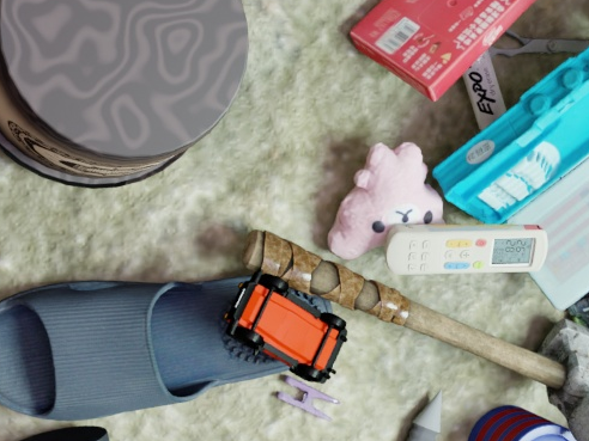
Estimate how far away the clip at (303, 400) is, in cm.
87.1
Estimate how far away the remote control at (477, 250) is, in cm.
84.0
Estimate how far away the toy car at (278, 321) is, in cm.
78.5
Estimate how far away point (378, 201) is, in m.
0.822
